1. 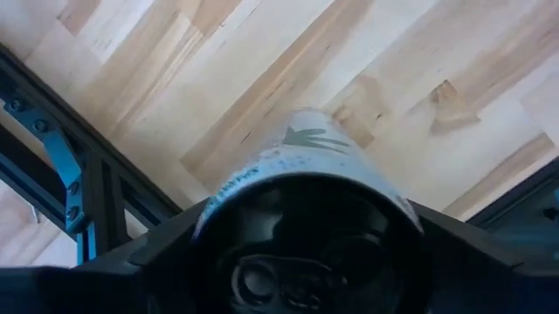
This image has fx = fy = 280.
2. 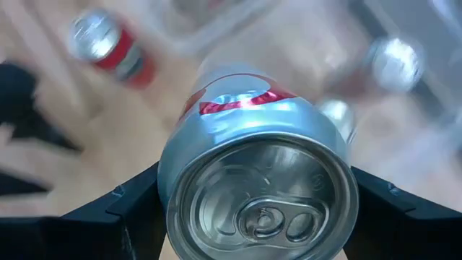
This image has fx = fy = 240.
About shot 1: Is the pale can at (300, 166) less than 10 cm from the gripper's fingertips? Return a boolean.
True
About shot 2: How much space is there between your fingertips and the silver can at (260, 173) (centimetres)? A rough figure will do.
4 cm.
